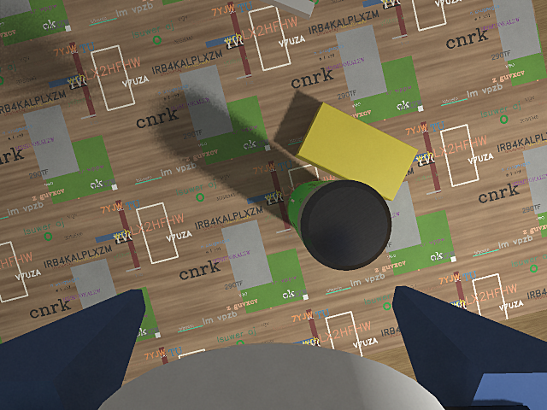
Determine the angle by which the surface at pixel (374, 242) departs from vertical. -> 90°
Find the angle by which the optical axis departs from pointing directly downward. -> 4°
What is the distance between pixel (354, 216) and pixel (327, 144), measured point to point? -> 4.7 inches
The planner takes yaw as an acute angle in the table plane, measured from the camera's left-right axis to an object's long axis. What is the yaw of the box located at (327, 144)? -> 26°
